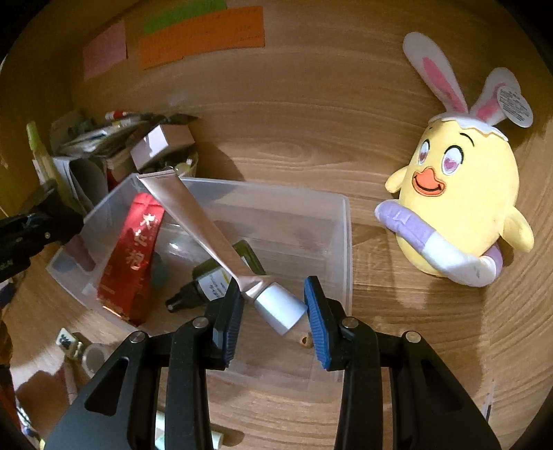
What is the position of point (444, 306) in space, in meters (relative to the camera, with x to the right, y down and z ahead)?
(0.190, 0.085, 0.167)

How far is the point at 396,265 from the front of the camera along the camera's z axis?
8.44 inches

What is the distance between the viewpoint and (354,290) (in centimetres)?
19.7

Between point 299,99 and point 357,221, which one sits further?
point 357,221

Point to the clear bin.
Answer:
(345, 242)

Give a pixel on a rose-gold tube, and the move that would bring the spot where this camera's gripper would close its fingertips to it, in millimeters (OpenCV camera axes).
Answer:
(207,232), offset (-38, -35, -13)

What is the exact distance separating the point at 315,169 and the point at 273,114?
98mm

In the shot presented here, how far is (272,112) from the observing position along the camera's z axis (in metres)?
0.25

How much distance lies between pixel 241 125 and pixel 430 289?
32.2 centimetres

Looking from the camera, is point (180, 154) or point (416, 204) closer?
point (416, 204)

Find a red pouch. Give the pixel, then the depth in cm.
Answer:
(133, 248), 17.3 cm

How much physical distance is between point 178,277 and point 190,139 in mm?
207

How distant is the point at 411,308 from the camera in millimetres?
174

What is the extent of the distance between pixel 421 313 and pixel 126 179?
37.0 cm

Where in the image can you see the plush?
(460, 210)

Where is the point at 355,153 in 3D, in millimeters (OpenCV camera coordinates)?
(115, -105, 265)

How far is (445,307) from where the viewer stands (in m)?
0.17

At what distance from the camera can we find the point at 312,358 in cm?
15.0

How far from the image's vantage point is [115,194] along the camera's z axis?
0.655 feet

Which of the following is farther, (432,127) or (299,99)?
(299,99)

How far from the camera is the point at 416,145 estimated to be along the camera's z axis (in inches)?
8.97
